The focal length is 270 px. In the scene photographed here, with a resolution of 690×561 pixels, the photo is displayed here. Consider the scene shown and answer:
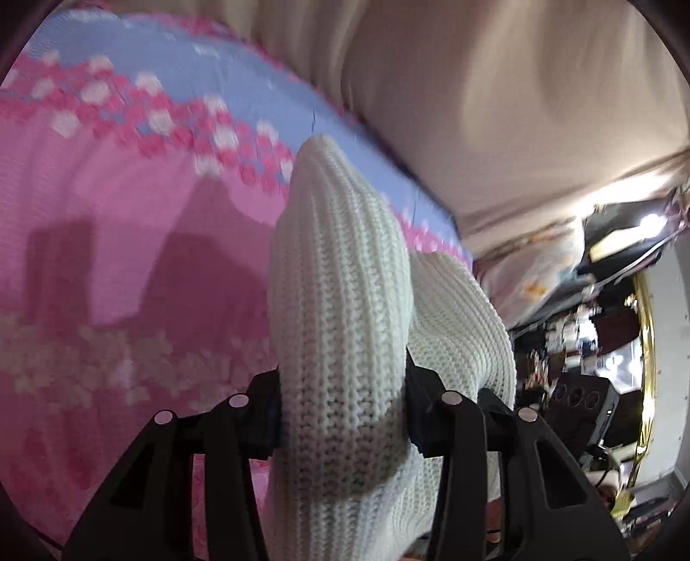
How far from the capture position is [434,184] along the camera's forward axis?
2.315 ft

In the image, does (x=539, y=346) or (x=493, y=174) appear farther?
(x=539, y=346)

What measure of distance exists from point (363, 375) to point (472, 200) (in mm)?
821

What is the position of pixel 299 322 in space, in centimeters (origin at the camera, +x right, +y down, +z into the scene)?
(-1.5, 1.4, 8.9)

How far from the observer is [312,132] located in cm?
41.0

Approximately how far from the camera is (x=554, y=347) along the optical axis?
470.1 cm

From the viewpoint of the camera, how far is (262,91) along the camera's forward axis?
336mm

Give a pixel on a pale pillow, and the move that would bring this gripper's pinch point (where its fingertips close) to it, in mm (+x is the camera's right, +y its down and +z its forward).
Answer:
(539, 267), offset (799, -95, 740)

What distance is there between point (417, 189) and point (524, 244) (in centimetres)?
59.3

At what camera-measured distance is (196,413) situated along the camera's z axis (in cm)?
18.2

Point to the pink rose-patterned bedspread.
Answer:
[108,193]

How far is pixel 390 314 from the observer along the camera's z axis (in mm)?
91

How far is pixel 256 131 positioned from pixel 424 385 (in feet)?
1.210

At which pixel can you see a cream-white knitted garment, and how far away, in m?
(341, 303), 0.089 m

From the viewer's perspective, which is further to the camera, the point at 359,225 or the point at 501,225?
the point at 501,225

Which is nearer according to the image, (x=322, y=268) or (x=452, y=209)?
(x=322, y=268)

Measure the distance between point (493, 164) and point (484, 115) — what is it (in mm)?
179

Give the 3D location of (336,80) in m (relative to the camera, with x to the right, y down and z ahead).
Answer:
(-0.017, -0.435, 0.454)

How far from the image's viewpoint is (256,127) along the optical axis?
1.032 ft

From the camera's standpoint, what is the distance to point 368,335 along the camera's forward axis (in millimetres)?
86
